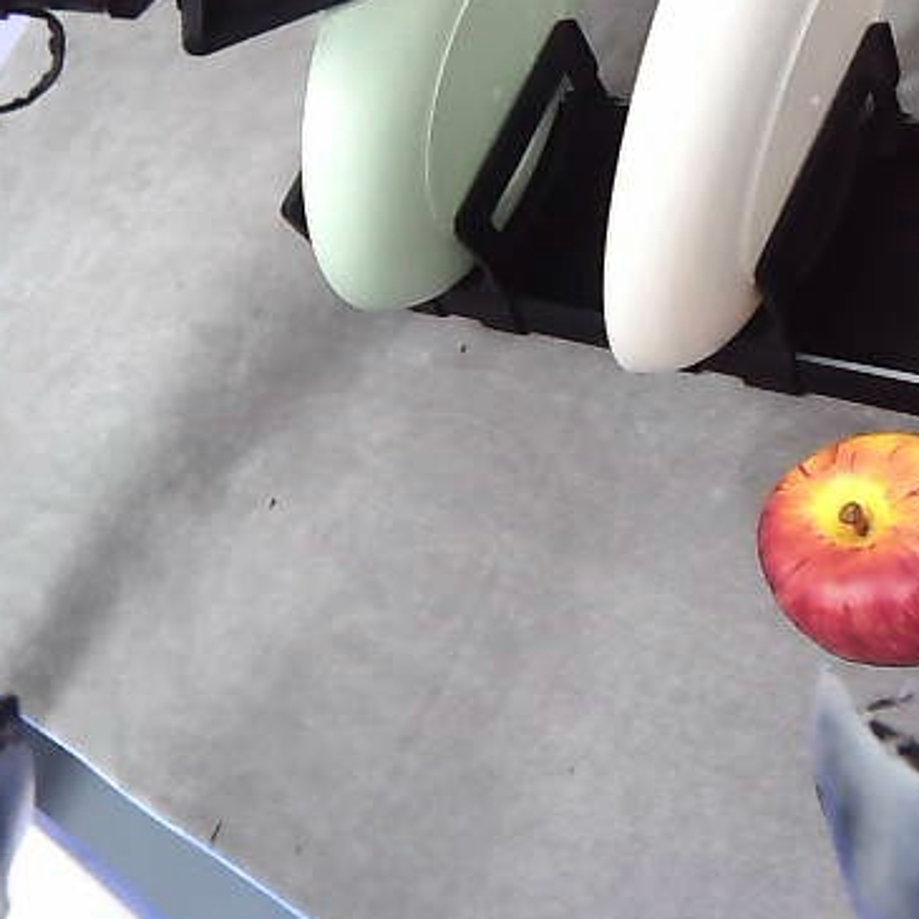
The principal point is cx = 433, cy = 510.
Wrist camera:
(1) Tell me where the apple is, measured from the fingertips: x, y, z in centimeters, camera axes x forward, y right, z up.
Solution: [20.3, 13.4, 1.3]
